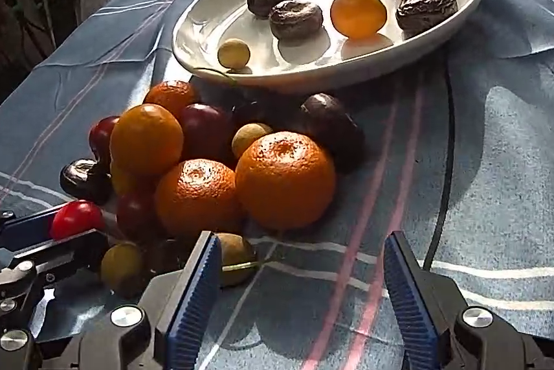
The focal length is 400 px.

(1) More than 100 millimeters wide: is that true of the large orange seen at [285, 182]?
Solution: No.
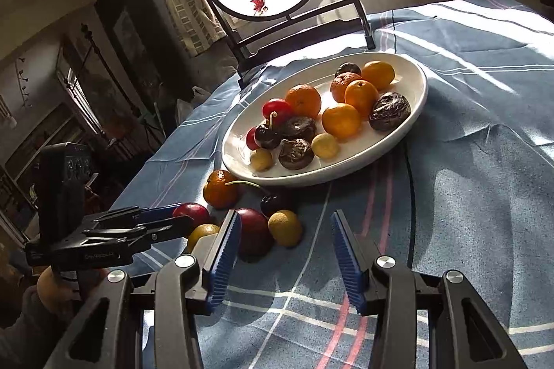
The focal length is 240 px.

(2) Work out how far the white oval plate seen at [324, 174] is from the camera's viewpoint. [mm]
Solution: The distance from the camera to the white oval plate seen at [324, 174] is 178 millimeters.
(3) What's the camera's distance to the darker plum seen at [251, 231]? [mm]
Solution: The darker plum seen at [251, 231] lies at roughly 182 millimeters from the camera.
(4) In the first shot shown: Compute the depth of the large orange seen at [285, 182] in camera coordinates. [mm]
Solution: The camera is separated from the large orange seen at [285, 182] by 163 millimeters.
